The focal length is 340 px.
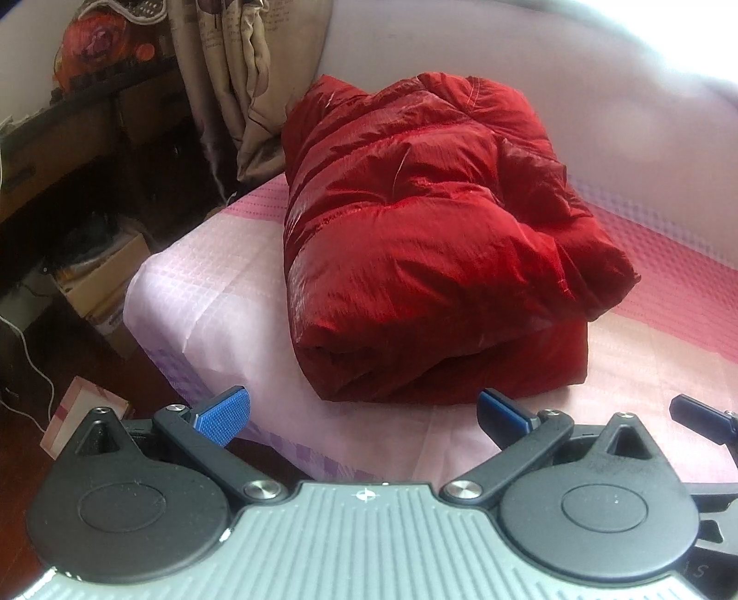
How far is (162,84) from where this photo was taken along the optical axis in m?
0.72

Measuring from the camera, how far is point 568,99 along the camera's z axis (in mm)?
484

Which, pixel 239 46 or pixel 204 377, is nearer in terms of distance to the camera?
pixel 204 377

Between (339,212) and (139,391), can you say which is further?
(139,391)

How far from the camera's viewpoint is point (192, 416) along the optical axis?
3.78 inches

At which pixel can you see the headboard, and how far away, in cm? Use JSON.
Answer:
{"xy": [508, 51], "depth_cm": 46.6}

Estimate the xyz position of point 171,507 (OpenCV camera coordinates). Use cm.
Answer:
(-3.7, 3.7, 4.8)

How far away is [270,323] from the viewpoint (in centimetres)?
37.1

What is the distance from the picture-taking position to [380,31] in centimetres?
53.5

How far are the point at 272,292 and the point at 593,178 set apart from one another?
25.75 inches

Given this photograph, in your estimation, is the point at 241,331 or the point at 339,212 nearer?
the point at 339,212

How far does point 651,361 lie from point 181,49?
112.6 cm

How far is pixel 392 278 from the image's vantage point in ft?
0.70

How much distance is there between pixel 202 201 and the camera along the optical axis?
1067 millimetres

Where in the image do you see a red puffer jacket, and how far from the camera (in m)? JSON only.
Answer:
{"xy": [429, 240], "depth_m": 0.210}

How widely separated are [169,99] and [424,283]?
3.461ft

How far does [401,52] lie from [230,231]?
49.2 centimetres

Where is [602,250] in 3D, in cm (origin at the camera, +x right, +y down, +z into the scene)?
(15.6, -3.8, 18.9)

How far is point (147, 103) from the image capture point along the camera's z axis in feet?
2.37
